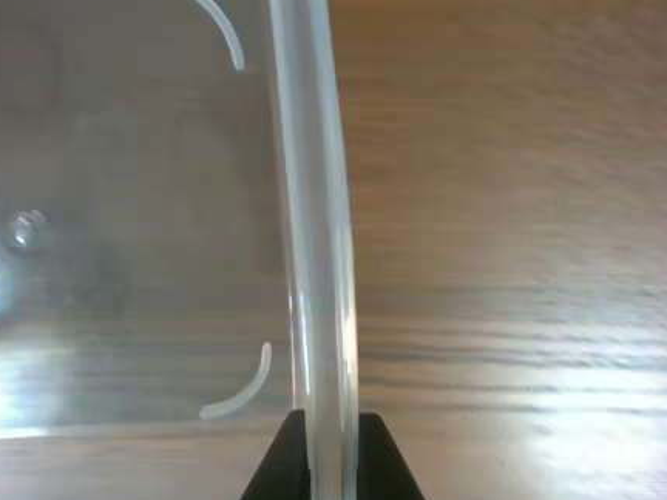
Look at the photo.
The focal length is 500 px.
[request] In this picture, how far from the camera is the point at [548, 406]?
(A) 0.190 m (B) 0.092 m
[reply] A
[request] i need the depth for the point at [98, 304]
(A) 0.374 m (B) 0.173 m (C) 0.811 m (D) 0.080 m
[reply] B
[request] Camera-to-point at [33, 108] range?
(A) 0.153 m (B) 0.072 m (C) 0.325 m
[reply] A
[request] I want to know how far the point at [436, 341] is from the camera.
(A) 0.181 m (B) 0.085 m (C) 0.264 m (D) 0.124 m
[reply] A
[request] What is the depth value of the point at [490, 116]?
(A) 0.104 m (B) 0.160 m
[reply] B
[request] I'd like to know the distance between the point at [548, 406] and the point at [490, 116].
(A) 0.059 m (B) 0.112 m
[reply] B
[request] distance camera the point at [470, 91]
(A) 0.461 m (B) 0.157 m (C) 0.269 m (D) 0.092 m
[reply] B
